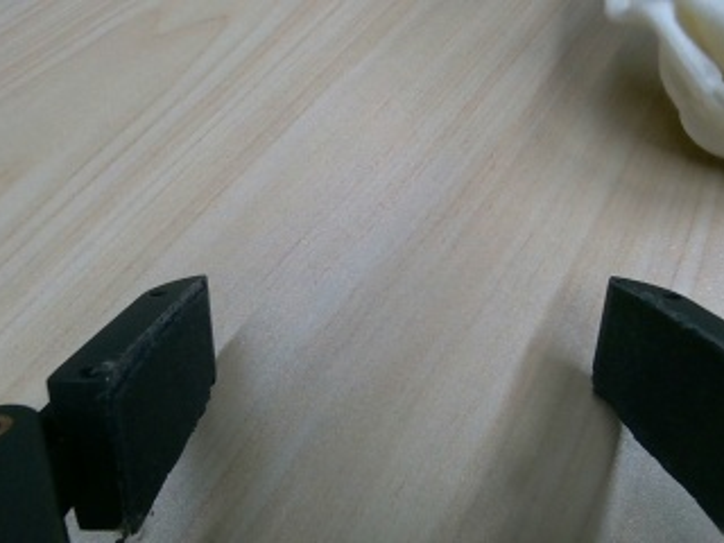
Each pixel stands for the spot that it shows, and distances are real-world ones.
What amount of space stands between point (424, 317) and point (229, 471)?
5.2 centimetres

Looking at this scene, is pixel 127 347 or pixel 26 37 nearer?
pixel 127 347

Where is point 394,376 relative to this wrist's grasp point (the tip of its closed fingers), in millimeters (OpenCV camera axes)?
(-3, 15, -8)

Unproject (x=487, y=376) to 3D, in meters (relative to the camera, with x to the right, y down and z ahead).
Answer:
(0.027, 0.023, 0.105)

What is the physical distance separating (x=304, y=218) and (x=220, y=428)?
0.053m

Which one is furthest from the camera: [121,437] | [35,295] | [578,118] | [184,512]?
[578,118]

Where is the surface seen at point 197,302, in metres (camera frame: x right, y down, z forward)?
(-0.028, 0.005, 0.083)

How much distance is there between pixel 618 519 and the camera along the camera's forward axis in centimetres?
9.3

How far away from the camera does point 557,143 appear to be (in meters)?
0.136

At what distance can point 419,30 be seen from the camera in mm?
158

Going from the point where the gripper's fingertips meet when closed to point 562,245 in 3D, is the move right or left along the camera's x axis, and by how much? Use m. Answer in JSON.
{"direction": "right", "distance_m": 0.040}

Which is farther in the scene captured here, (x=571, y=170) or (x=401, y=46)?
(x=401, y=46)

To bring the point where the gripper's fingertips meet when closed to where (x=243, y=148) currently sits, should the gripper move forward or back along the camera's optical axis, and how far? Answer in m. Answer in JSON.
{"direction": "forward", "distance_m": 0.021}

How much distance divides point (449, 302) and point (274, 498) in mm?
56

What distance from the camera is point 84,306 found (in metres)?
0.113

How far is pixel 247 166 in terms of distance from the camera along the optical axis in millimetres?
132

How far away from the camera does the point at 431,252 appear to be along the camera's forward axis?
120 mm

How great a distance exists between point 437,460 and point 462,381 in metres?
0.017

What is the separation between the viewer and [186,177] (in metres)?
0.130

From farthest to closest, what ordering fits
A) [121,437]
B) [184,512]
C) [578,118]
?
[578,118]
[184,512]
[121,437]

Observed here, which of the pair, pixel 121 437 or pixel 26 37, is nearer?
pixel 121 437

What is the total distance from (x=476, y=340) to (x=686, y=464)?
46 millimetres

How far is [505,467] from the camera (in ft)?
0.318

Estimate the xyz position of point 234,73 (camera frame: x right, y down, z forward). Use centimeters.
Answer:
(-3.9, -6.0, 14.8)

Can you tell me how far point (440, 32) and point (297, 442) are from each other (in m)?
0.131

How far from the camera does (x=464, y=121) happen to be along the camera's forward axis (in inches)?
5.49

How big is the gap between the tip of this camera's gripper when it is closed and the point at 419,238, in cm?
1.8
